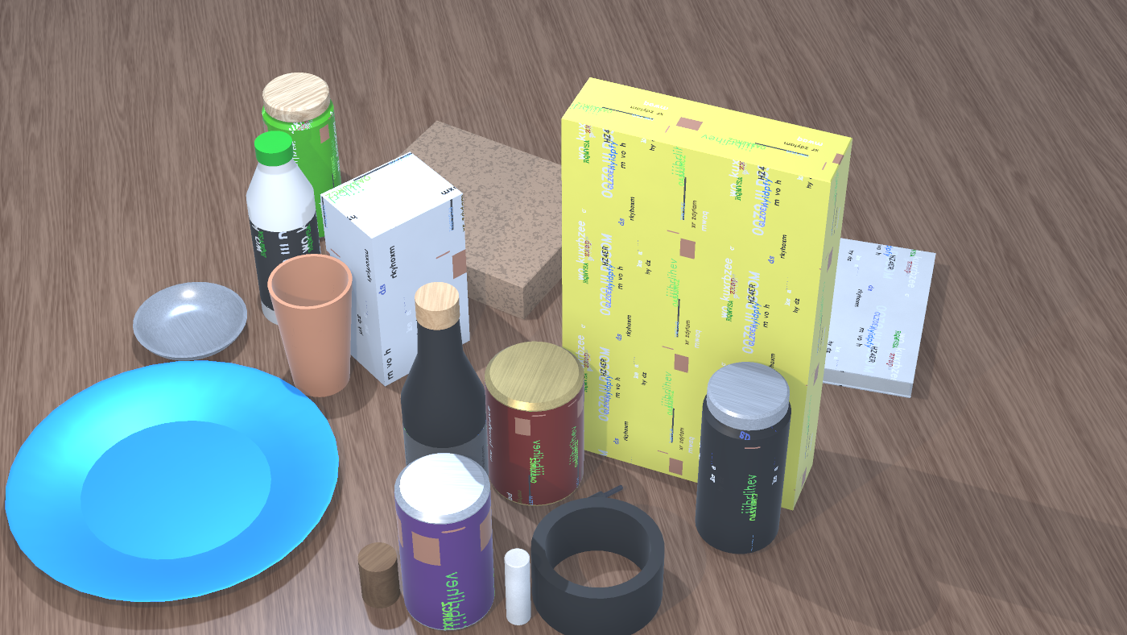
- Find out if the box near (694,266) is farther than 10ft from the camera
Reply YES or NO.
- NO
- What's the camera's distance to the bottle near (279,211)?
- 5.0ft
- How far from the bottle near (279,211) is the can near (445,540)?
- 1.2ft
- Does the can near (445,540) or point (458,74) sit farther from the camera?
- point (458,74)
